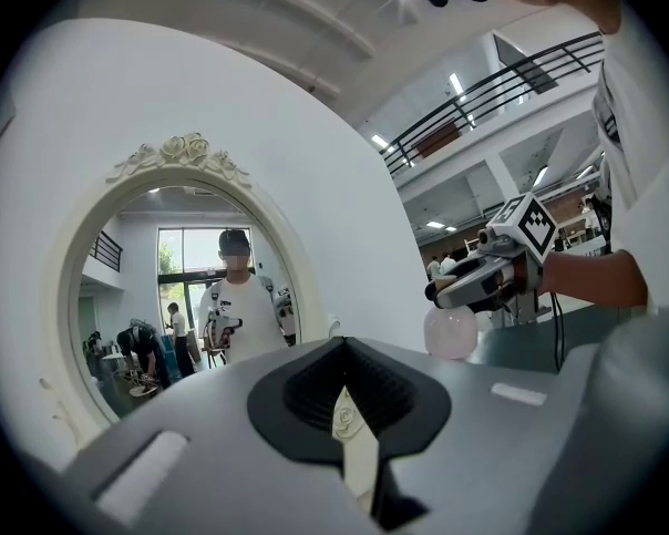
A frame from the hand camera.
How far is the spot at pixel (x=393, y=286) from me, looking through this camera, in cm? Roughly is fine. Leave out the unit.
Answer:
64
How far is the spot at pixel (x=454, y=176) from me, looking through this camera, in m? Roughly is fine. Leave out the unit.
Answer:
2.02
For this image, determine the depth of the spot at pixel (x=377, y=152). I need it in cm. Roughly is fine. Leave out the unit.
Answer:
98
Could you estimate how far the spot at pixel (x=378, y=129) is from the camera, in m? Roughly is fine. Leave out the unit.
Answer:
3.73
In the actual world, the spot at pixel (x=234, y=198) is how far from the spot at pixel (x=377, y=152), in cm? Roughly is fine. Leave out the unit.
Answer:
105
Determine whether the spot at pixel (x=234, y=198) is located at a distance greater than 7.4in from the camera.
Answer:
yes
